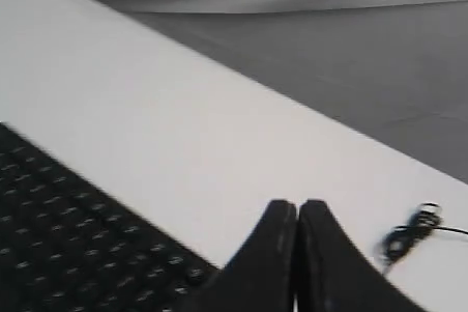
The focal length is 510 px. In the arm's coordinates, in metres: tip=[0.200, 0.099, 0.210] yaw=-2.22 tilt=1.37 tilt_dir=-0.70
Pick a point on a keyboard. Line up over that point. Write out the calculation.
Keyboard: at (54, 246)
Spot straight below the gripper: below the image
Offset right in the image ≈ -0.122 m
Offset up in the image ≈ 0.185 m
Image right, in the arm's axes = (cos(yaw), sin(yaw)) = (cos(-2.22), sin(-2.22)) = (-0.605, -0.797)
Image up, in the arm's axes = (-sin(yaw), cos(yaw)) = (0.797, -0.605)
Move = offset right · image right + offset up · image up = -0.122 · (-0.605, -0.797) + 0.185 · (0.797, -0.605) = (0.221, -0.015) m
Target = tip + move = (0.200, 0.099) + (0.221, -0.015) = (0.421, 0.084) m
Length of the move = √(0.221² + (-0.015)²) = 0.222 m
Lined up before the move (within 0.02 m)? 0.222 ≥ 0.02, so no
